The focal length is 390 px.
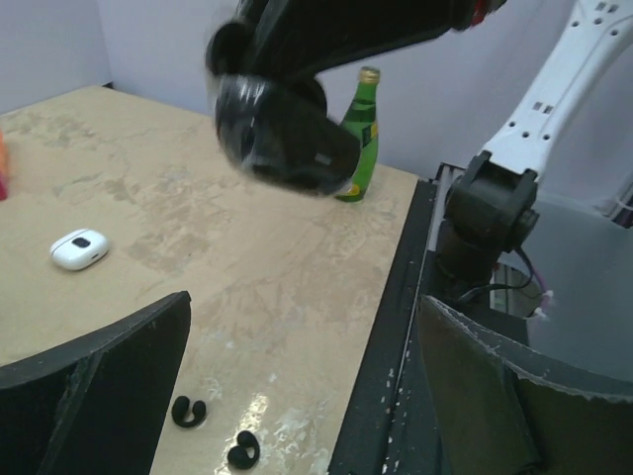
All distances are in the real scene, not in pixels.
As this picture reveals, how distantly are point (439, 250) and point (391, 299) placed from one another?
11.2 cm

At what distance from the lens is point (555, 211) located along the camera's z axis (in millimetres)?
631

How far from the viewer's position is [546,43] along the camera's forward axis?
558 millimetres

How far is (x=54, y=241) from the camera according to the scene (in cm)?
44.0

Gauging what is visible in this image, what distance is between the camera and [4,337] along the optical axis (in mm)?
342

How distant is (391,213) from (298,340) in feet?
0.90

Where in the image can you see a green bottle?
(363,138)

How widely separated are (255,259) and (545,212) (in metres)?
0.48

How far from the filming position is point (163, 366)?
12.2 cm

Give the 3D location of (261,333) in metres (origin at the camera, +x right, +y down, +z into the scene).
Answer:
(-0.061, 0.093, 0.383)

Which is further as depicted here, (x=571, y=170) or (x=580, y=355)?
(x=571, y=170)

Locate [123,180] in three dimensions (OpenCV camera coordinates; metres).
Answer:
(-0.287, -0.086, 0.550)

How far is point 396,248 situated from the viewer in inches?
20.29

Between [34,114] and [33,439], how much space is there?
31.39 inches

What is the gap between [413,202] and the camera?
61.5cm

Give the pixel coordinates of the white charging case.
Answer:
[79,249]

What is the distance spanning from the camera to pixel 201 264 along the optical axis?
444 millimetres

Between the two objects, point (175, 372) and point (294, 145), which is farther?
point (175, 372)

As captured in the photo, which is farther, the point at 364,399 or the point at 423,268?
the point at 423,268
